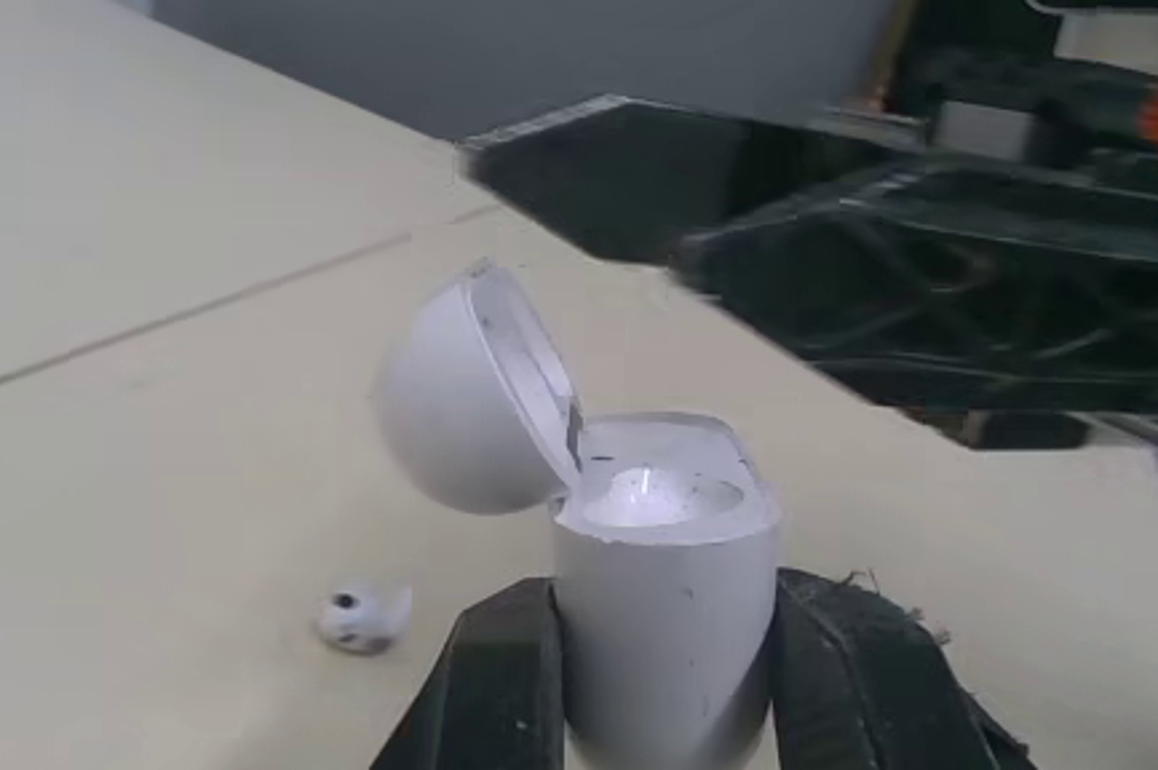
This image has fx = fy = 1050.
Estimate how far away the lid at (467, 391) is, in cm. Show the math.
True size ≈ 2.0 cm
Opposite edges: (425, 305), (525, 506)
Size in pixels = √((525 - 425)² + (506 - 305)²) = 225 px
Depth = focal length · true size / size in pixels = 1050 · 2.0 / 225 = 9.3 cm
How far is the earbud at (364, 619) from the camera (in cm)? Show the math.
True size ≈ 2.1 cm
Opposite edges: (320, 615), (407, 624)
Size in pixels = √((407 - 320)² + (624 - 615)²) = 87 px
Depth = focal length · true size / size in pixels = 1050 · 2.1 / 87 = 25.3 cm
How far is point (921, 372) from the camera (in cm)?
11.7
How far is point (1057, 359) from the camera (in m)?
0.12
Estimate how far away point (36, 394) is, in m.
0.30
